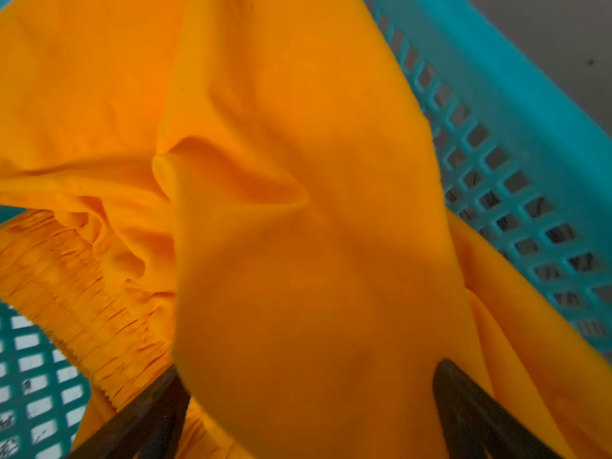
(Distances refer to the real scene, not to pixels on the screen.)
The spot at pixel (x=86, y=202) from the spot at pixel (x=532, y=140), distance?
188 millimeters.
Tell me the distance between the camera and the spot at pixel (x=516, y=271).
102 millimeters.
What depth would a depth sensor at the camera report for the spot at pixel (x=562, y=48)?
95 millimeters.
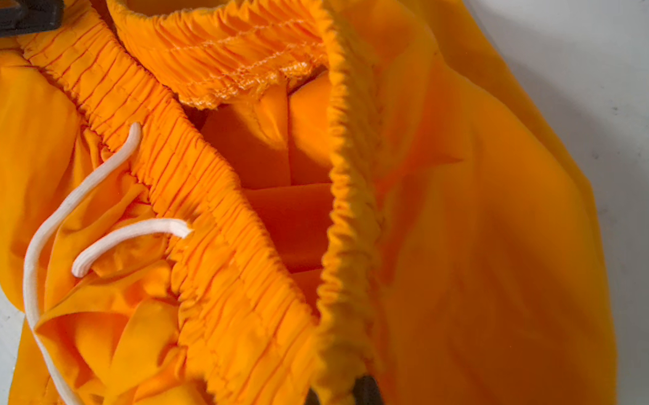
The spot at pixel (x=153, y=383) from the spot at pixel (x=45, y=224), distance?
75 millimeters.
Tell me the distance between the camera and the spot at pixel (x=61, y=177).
187 millimeters.
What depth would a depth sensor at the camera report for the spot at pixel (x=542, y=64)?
231 millimeters.
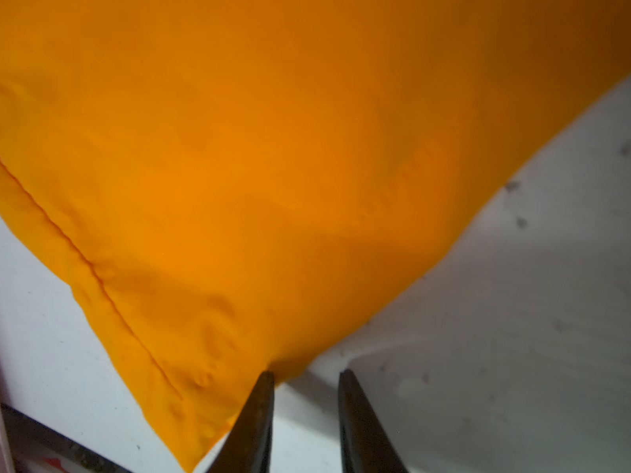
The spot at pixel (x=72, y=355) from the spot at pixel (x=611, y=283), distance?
213 millimeters.
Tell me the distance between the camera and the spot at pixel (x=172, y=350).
100 millimeters.
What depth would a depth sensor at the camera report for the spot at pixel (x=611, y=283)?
75 millimeters.
